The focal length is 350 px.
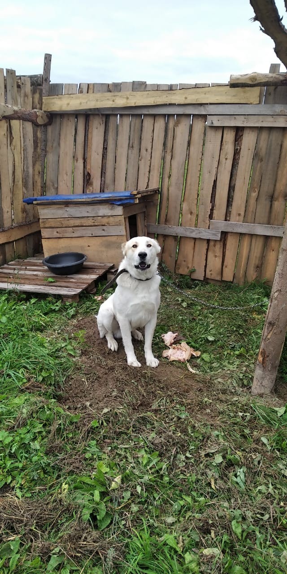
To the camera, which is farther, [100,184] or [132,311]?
[100,184]

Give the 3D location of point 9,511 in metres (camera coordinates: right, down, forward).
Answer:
(-0.77, 1.29, 2.03)

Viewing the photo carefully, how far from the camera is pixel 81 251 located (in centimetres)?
560

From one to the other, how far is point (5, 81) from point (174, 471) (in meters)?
5.76

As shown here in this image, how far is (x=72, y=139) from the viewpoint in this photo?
6125mm

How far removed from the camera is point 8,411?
2.70 m

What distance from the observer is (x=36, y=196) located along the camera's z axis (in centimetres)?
631

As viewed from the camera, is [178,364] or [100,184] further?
[100,184]

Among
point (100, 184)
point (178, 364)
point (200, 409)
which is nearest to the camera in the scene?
point (200, 409)

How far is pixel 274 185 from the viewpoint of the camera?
200 inches

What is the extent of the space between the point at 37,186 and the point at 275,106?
411 centimetres

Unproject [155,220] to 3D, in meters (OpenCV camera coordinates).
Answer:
(0.20, -1.11, 5.91)

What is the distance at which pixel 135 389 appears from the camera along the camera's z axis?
10.2 ft

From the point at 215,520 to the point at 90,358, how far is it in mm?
1920

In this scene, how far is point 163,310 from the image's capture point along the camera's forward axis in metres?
4.71

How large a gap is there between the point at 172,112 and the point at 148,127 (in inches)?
17.8

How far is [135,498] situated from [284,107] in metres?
4.88

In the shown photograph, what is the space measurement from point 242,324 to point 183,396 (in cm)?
164

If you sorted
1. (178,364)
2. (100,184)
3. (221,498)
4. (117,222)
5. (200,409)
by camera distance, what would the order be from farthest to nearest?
(100,184) > (117,222) > (178,364) > (200,409) > (221,498)

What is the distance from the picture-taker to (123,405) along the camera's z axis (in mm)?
2885

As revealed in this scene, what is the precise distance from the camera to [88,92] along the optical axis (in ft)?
19.1

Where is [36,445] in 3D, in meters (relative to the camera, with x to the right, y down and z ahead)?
(-0.74, 1.09, 2.43)

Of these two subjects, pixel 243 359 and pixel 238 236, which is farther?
pixel 238 236
